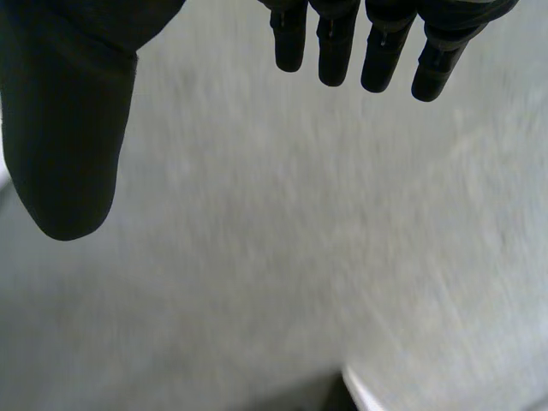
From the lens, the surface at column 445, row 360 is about 114.8 cm away.
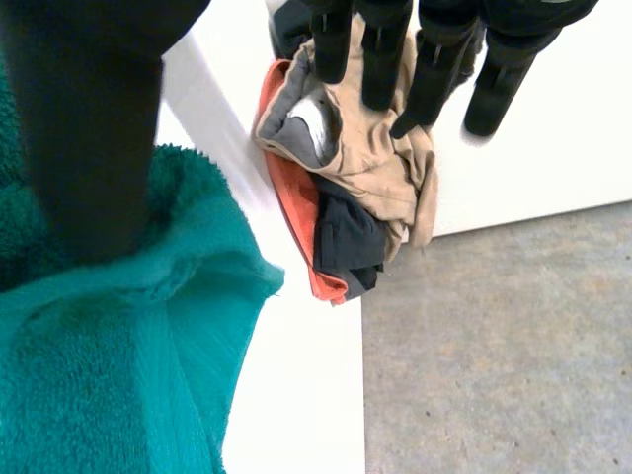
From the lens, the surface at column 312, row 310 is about 45.6 cm away.
